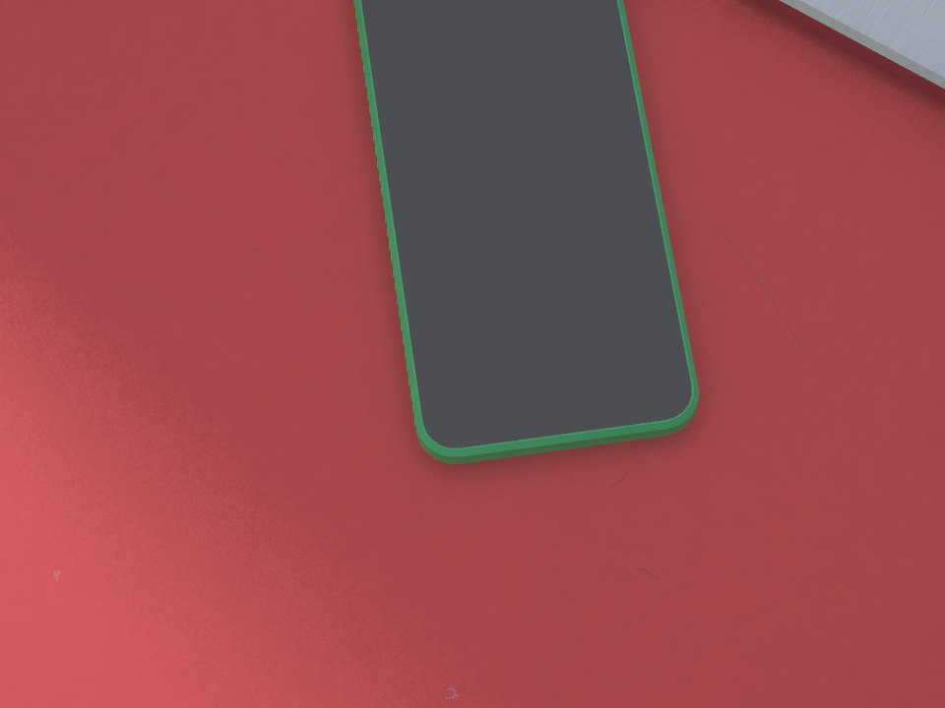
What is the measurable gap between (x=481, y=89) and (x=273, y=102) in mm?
60

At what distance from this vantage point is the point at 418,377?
69.2cm

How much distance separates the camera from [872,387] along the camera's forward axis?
698 mm

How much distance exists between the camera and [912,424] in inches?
27.32

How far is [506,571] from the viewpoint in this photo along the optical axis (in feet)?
2.224

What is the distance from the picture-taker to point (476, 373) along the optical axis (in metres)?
0.692

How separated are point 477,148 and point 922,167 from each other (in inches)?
4.96

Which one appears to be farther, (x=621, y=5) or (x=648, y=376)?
(x=621, y=5)

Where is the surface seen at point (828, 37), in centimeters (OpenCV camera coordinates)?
(10.2, -9.1, 73.5)

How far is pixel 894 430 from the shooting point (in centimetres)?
69.3

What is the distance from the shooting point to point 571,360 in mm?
693

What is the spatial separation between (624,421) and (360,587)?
0.273 ft

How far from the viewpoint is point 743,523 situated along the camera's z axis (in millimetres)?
683

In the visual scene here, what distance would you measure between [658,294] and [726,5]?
100 millimetres

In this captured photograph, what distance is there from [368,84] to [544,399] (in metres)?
0.110

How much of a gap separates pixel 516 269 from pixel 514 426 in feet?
0.152

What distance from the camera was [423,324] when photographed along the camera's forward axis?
698mm

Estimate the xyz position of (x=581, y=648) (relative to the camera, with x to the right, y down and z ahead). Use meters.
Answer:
(0.028, 0.077, 0.669)

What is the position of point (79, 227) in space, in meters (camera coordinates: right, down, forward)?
(-0.110, -0.036, 0.720)
